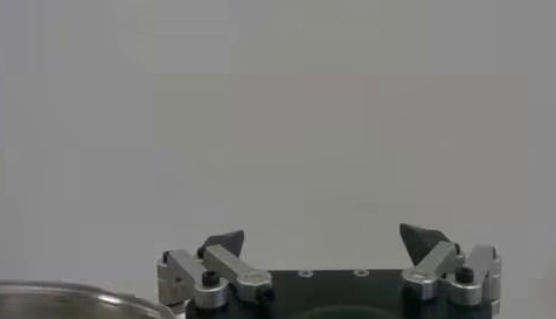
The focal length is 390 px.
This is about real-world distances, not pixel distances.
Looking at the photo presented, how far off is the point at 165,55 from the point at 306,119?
206 millimetres

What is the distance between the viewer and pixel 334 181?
510 mm

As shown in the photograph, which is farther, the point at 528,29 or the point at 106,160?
the point at 106,160

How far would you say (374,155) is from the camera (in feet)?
1.647

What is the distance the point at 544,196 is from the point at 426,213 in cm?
15.0

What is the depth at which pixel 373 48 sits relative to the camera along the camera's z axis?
1.589 feet

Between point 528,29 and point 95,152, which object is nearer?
point 528,29

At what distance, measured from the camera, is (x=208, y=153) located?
20.56 inches

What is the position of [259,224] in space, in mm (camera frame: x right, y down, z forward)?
(-23, 87, 524)

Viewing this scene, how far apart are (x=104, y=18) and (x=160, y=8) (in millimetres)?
79

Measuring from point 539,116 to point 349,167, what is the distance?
0.255 m

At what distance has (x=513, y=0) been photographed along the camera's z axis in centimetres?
45.4

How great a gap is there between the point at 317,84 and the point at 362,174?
13.3 cm

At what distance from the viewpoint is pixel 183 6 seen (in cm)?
50.7

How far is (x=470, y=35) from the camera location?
0.468 metres

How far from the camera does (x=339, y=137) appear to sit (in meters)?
0.503

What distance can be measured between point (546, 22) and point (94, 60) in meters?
0.595

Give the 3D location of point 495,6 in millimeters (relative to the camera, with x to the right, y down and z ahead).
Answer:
(275, -193, 457)

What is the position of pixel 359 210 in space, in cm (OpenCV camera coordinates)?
(10.9, 6.8, 50.9)

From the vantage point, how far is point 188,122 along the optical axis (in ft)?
1.714
